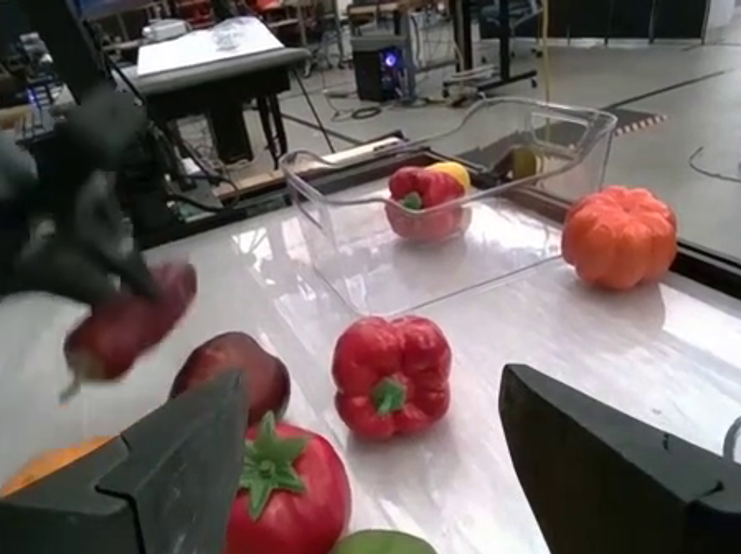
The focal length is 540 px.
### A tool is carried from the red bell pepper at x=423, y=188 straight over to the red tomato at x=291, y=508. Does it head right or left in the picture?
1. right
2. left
2

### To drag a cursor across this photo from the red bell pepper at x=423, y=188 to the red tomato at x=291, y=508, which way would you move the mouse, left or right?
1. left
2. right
1

